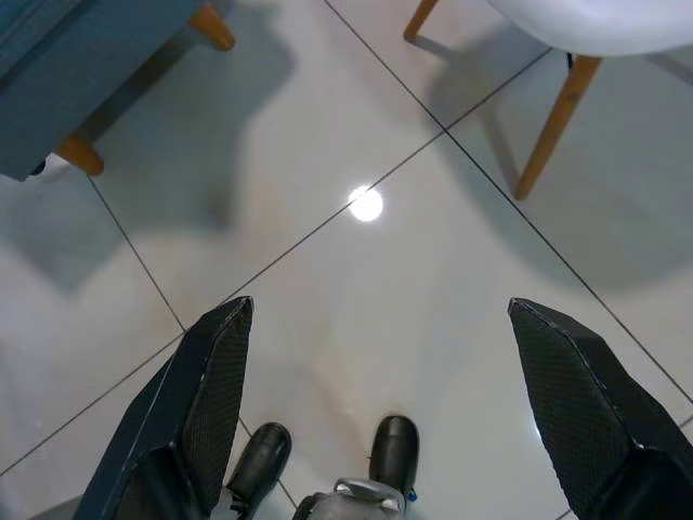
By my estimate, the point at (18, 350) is 0.828 m from the camera.
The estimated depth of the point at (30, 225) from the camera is 0.868 m.
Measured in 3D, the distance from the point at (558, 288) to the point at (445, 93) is 0.392 m.
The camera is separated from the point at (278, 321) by 0.748 m.
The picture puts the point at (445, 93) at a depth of 0.793 m.
